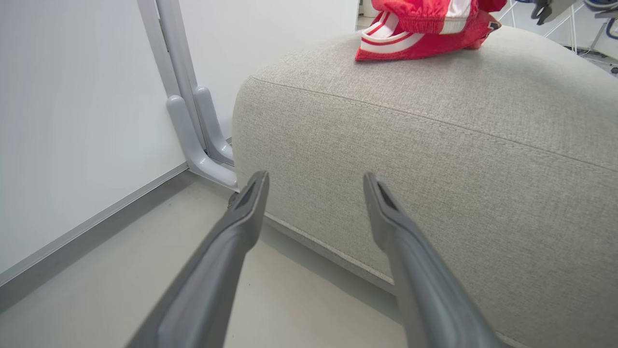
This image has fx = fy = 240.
Let me know the depth of the clothing at (415, 28). In centimeters, please. -> 25.3
Estimate depth: the spot at pixel (509, 336). In centimeters, please. -> 24.8
does the camera sit more than 40 centimeters from the spot at pixel (560, 75) -> Nope.
Would you say the spot at pixel (249, 14) is behind the spot at pixel (279, 313), depth-wise, from the camera's view? -> Yep.
